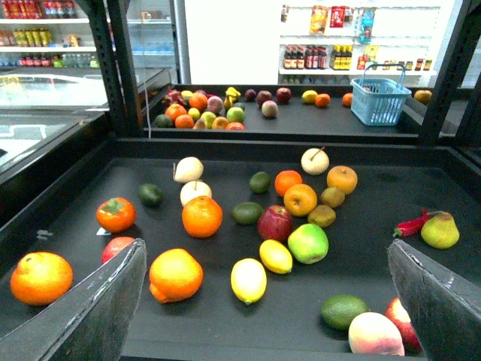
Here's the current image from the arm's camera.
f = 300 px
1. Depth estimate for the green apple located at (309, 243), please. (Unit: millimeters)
618 millimeters
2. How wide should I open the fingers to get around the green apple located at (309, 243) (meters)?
0.083 meters
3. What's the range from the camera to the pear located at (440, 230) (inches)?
26.2 inches
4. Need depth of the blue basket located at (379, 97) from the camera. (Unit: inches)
53.6 inches
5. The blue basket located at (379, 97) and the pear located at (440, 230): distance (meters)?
0.879 meters
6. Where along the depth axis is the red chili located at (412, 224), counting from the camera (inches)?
28.6 inches
